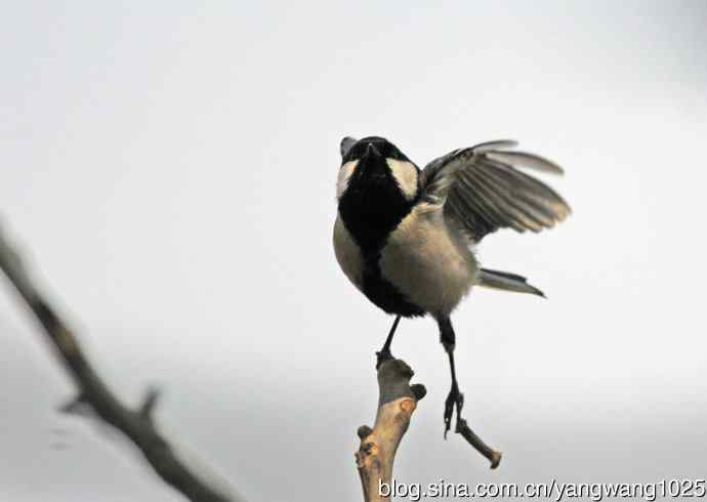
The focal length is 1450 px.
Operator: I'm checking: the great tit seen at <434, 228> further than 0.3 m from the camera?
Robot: yes
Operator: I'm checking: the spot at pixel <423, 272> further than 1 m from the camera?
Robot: no
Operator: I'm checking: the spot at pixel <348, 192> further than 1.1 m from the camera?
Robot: no
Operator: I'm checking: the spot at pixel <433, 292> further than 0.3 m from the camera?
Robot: yes
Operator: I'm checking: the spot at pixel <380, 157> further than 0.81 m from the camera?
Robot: no
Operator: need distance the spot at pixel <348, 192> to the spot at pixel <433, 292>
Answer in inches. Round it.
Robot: 2 in
